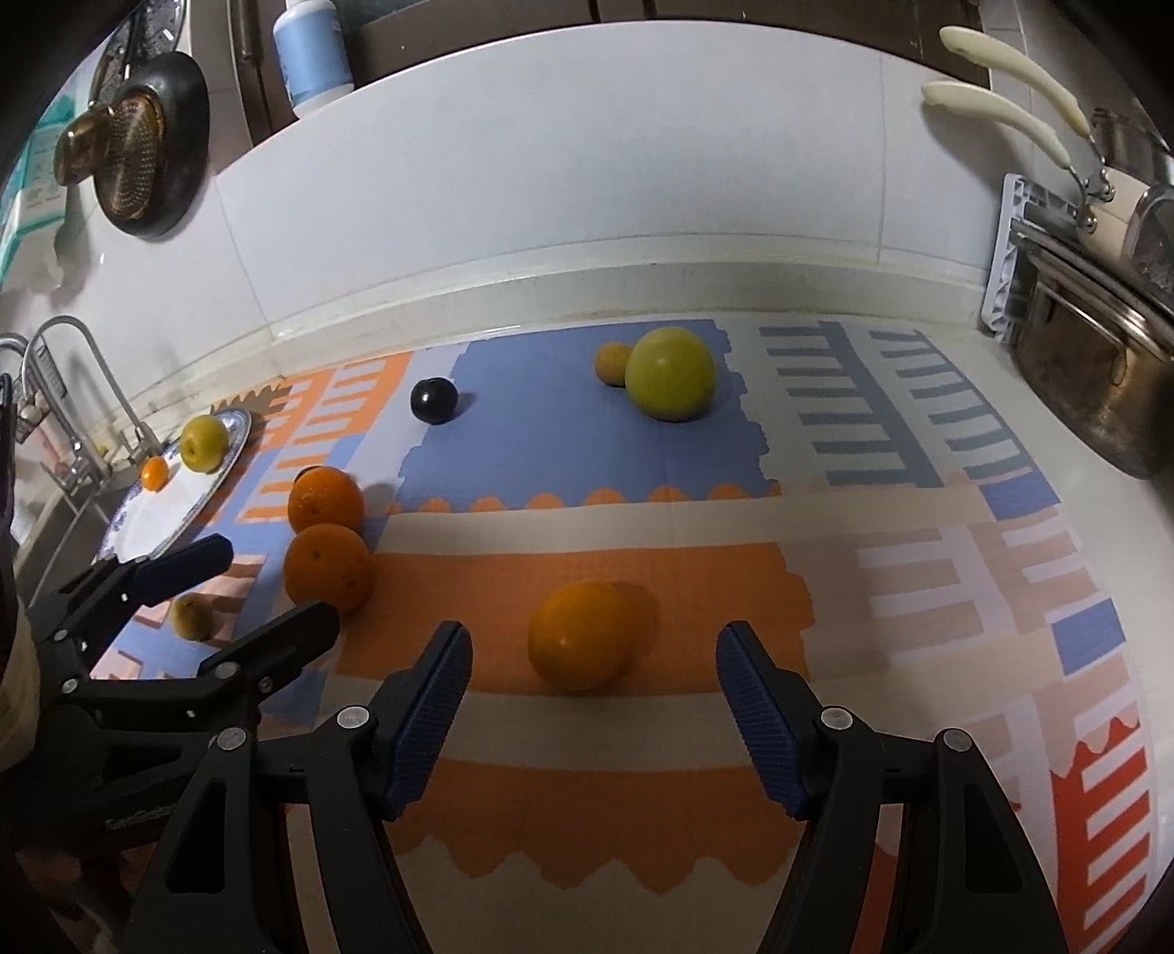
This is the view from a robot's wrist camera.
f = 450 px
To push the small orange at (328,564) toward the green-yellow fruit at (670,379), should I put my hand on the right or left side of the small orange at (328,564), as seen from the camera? Left
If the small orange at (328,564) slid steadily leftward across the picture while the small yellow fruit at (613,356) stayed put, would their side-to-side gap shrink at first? No
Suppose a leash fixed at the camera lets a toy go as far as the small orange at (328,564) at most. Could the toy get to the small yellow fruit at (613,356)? No
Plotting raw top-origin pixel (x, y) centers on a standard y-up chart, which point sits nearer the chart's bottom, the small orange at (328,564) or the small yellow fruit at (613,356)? The small yellow fruit
